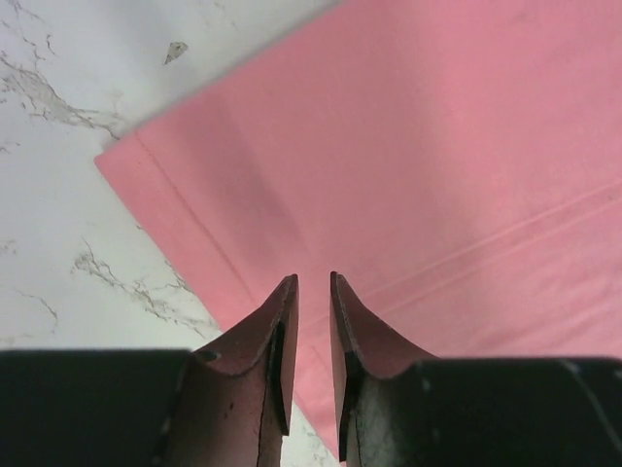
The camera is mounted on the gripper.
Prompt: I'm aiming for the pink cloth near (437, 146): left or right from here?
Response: right

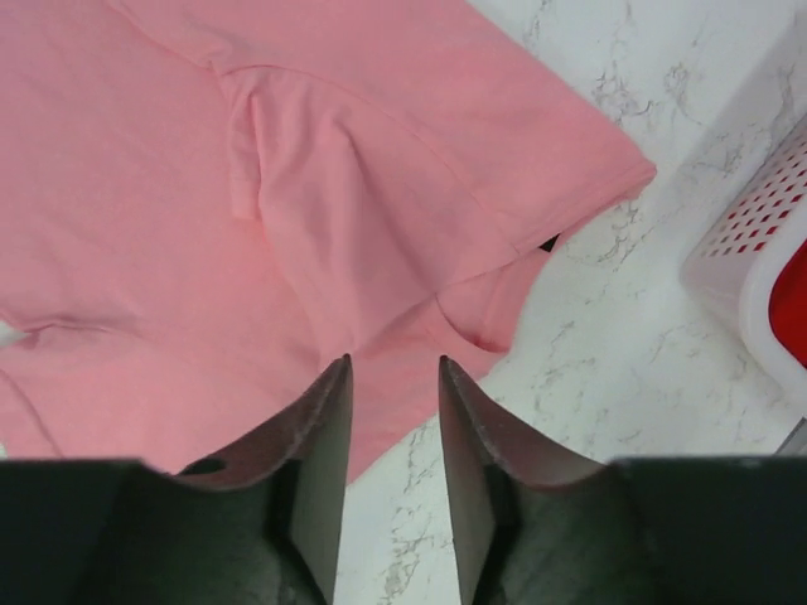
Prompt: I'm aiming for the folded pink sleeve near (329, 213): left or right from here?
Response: left

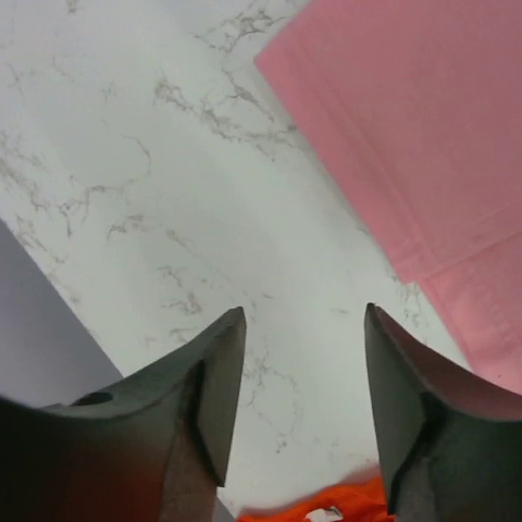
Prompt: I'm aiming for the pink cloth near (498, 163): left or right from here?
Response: right

